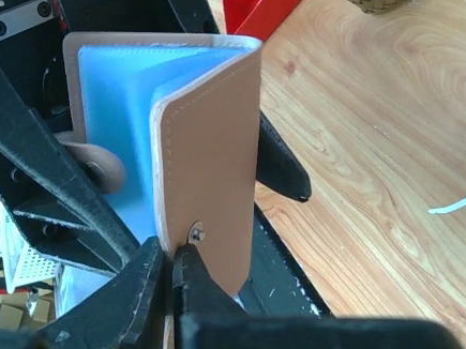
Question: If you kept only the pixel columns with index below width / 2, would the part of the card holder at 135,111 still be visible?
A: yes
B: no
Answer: A

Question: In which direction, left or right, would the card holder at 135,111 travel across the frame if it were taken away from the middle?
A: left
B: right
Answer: A

